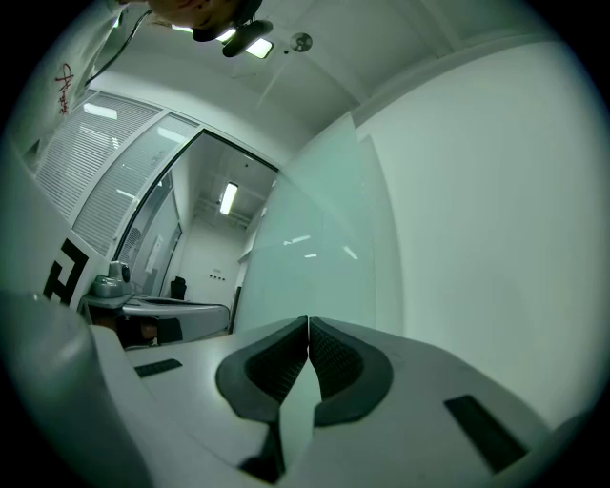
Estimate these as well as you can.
1. Guess how far the surface at column 380, row 136 is from the lens. Tell me briefly.
75 centimeters.
2. Guess how far the surface at column 240, row 210 is from the lens. Tell me briefly.
401 centimeters.
3. Guess how far the surface at column 224, row 231 is from the lens. Tell me briefly.
425 centimeters.
